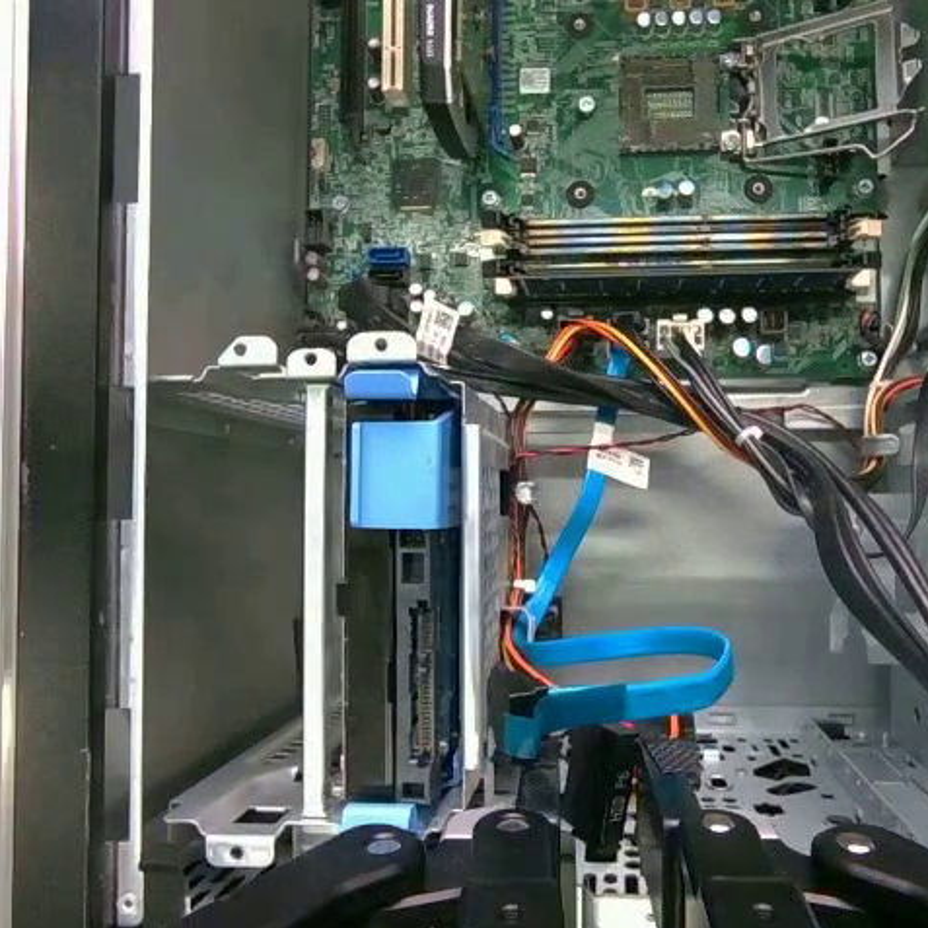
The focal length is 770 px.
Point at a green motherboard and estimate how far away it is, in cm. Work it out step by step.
Position in the image: (598, 179)
Edges: (310, 175), (882, 192)
Size in the image = sqrt((882 - 310)^2 + (192 - 175)^2) = 572 px
Physical size: about 24.4 cm
Depth = focal length * physical size / size in the image = 770 * 24.4 / 572 = 32.8 cm
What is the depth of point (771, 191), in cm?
32.2
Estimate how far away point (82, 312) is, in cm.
17.8
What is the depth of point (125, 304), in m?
0.183
